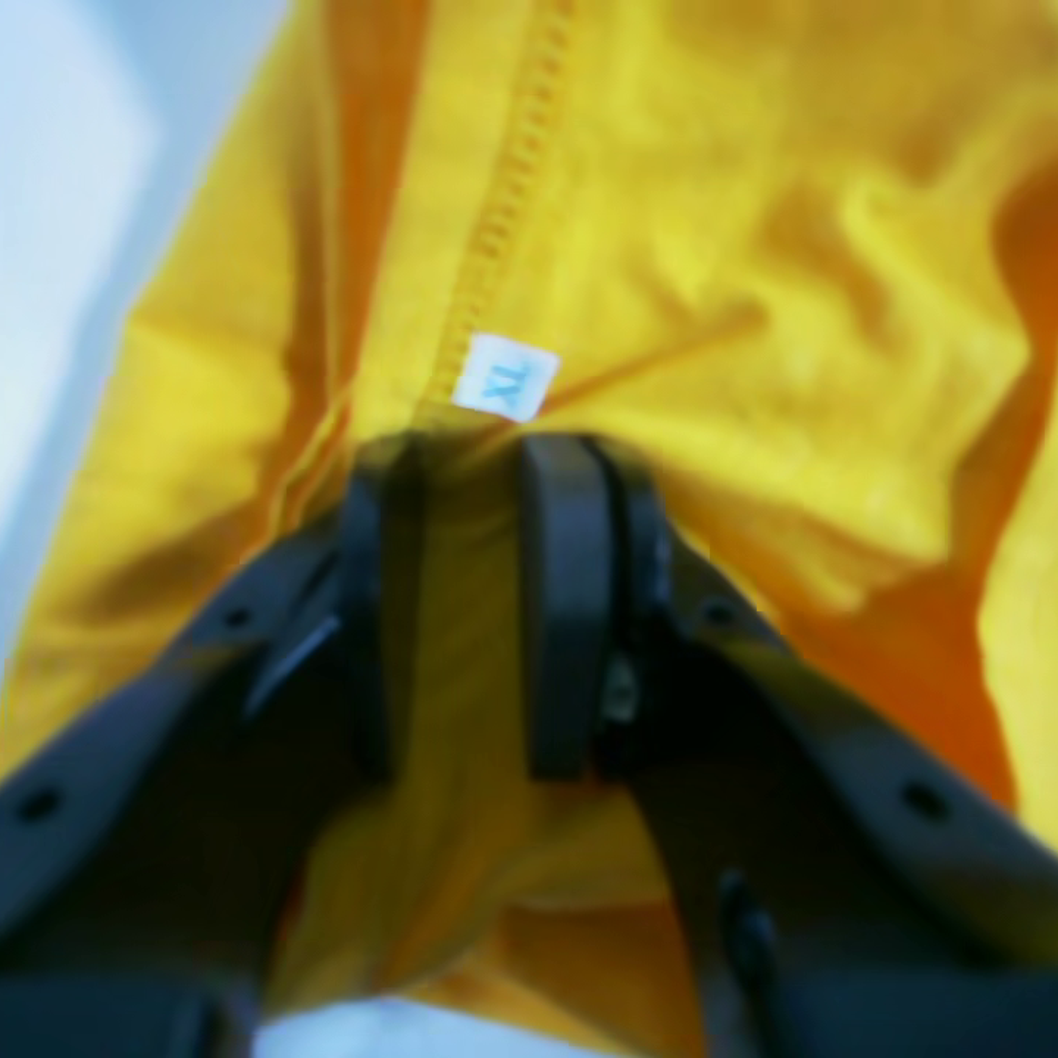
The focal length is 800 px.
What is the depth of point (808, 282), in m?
0.120
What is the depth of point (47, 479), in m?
0.099
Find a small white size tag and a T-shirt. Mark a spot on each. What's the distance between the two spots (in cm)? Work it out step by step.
Small white size tag: at (506, 376), depth ≈ 11.0 cm
T-shirt: at (738, 265), depth ≈ 11.9 cm
Offset across the image ≈ 3.9 cm
Depth offset = 11.9 − 11.0 = 0.9 cm
Straight-line distance = √(offset across the image² + depth offset²) = √(3.9² + 0.9²) = 4.0 cm
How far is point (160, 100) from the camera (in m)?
0.105
